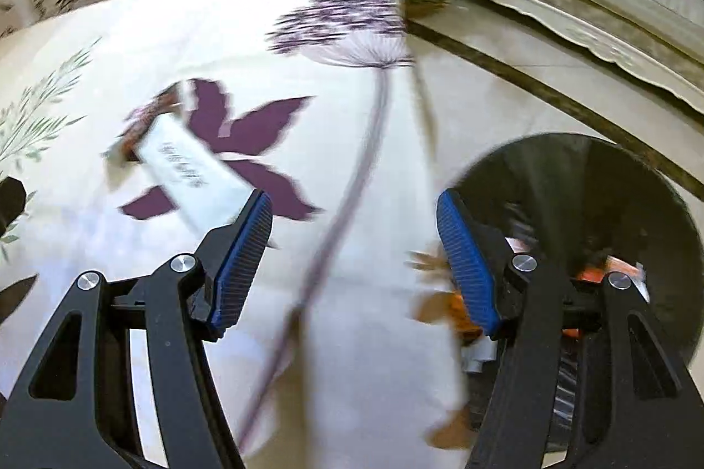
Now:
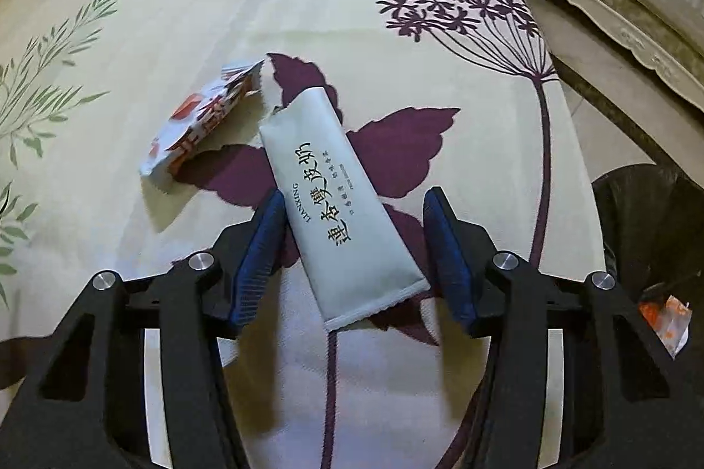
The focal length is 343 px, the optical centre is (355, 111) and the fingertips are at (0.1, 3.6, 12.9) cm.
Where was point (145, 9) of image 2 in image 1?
[111, 59]
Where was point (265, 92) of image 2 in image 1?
[183, 102]
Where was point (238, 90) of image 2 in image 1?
[165, 100]
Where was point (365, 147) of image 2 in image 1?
[241, 127]
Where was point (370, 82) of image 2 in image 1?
[257, 87]
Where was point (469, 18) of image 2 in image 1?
[336, 33]
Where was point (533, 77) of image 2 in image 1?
[380, 66]
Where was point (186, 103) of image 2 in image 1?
[133, 111]
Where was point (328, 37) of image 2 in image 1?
[230, 62]
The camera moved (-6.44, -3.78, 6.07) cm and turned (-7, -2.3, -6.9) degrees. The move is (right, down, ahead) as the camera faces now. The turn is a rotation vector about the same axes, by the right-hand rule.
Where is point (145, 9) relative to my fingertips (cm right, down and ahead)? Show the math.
Match in image 1: (111, 59)
Lens distortion: too large to triangulate
Estimated depth ≈ 21.0 cm
Right of the camera ≈ -15.4 cm
Down from the camera ≈ -7.5 cm
From the fingertips = (right, down, depth) - fingertips = (-15.4, -7.5, 21.0) - (0.1, 3.6, 12.9) = (-15.5, -11.1, 8.1) cm
Is that point where the fingertips would close? no
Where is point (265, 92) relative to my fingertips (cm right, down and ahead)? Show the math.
Match in image 1: (183, 102)
Lens distortion: too large to triangulate
Estimated depth ≈ 16.1 cm
Right of the camera ≈ -4.4 cm
Down from the camera ≈ -0.9 cm
From the fingertips = (right, down, depth) - fingertips = (-4.4, -0.9, 16.1) - (0.1, 3.6, 12.9) = (-4.5, -4.5, 3.2) cm
Is that point where the fingertips would close? no
